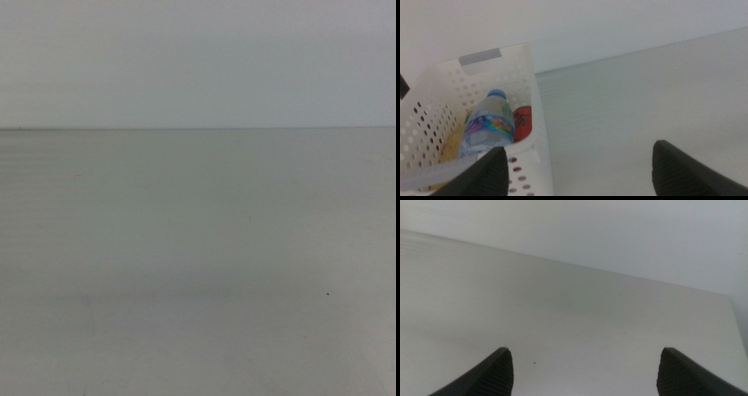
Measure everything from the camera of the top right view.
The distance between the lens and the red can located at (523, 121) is 413 millimeters.
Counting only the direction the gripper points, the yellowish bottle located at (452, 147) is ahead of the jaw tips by 258 millimeters.
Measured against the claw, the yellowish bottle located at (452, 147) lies left.
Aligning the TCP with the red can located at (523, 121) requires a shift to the left.
